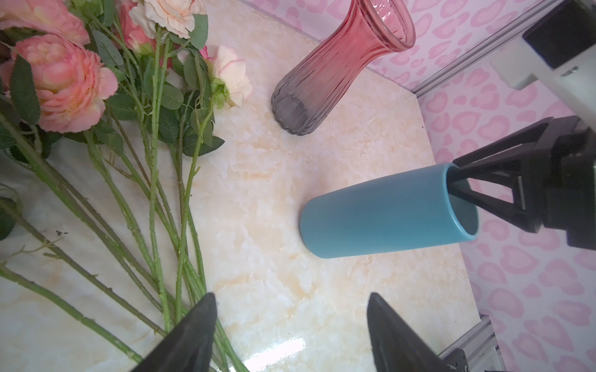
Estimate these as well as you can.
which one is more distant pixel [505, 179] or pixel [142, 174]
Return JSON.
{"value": "pixel [142, 174]"}
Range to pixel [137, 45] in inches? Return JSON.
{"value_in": 10.2}
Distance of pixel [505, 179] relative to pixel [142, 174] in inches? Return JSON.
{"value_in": 15.1}
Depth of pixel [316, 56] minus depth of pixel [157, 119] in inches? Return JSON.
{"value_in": 2.2}
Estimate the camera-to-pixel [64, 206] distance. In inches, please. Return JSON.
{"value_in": 8.4}
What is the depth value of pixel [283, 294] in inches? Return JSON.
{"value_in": 12.1}
